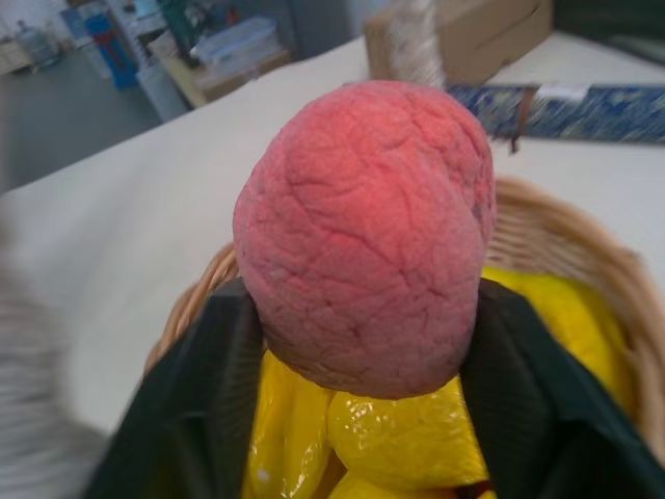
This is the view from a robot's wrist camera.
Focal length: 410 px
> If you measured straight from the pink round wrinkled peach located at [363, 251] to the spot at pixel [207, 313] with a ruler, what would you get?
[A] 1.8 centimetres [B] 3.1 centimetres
B
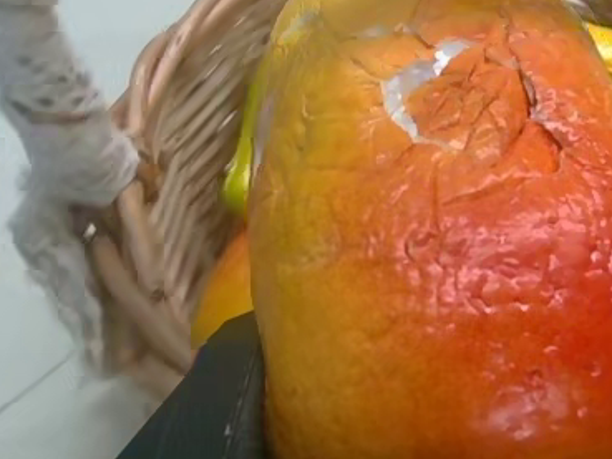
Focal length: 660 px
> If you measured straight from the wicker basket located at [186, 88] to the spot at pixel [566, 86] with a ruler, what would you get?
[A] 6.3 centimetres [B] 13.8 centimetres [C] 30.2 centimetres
B
